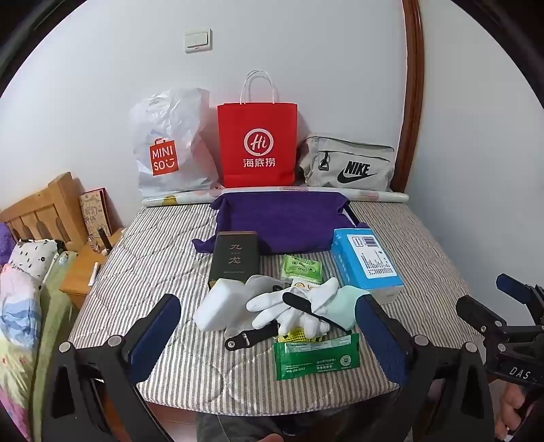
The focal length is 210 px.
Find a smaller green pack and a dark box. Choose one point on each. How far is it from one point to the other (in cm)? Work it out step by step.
Smaller green pack: pixel (306, 269), depth ≈ 36.0 cm
Dark box: pixel (235, 260), depth ≈ 32.7 cm
Gap across the image ≈ 12.2 cm
Depth gap = 36.0 - 32.7 = 3.3 cm
Total distance = sqrt(gap across the image^2 + depth gap^2) = sqrt(12.2^2 + 3.3^2) = 12.6 cm
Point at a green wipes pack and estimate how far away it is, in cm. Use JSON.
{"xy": [297, 359], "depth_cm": 24.4}
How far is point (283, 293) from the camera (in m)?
0.293
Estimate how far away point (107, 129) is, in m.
0.538
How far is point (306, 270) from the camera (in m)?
0.358
